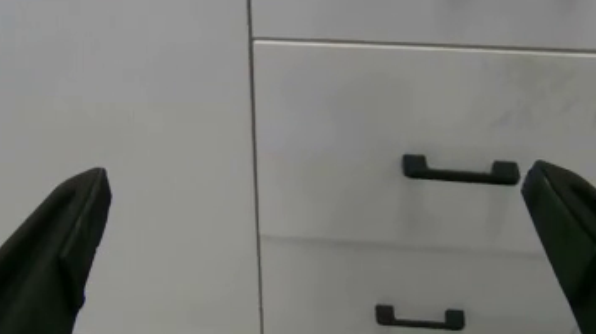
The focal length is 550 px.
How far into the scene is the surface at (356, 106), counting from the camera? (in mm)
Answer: I'd say 468 millimetres.
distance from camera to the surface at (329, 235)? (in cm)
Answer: Roughly 55.4 centimetres.
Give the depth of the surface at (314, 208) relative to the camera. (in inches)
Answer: Close to 21.0 inches.
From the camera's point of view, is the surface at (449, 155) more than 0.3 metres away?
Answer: yes
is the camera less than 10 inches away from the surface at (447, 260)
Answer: no
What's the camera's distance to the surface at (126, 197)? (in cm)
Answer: I'd estimate 54.6 centimetres.
